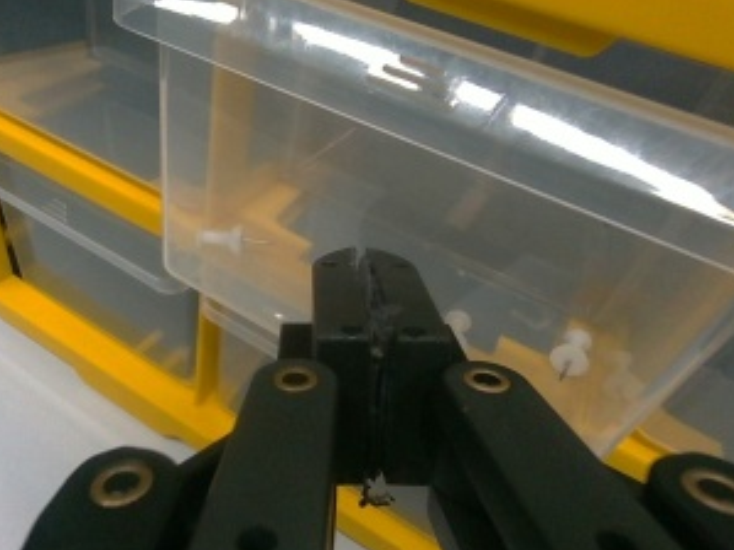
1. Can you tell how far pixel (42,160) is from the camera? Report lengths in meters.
Pixel (42,160) sits about 0.174 m away.
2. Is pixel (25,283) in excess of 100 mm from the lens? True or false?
True
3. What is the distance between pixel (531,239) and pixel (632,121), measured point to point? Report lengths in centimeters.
2.6 cm
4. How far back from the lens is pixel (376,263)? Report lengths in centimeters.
11.2 cm from the camera.
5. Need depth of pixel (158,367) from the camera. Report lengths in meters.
Depth: 0.227 m.
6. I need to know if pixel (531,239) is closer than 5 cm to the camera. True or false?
False
